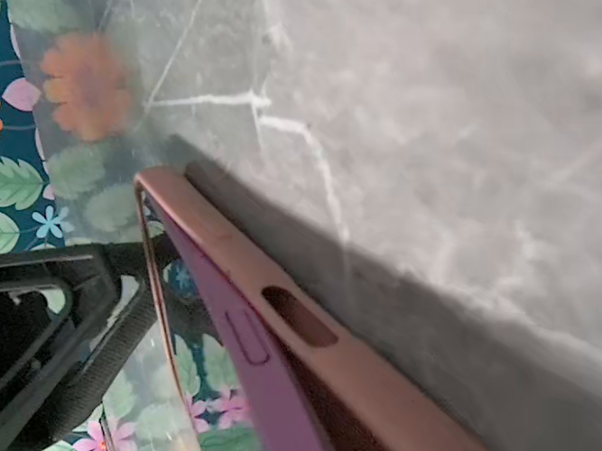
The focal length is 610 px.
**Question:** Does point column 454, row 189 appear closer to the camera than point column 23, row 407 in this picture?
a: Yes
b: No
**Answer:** a

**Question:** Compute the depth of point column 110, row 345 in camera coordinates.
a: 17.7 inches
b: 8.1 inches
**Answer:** b

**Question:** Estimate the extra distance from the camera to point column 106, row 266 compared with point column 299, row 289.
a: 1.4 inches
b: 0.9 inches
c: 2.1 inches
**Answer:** c

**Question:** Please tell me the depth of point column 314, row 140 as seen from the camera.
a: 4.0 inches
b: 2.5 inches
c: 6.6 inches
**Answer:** a

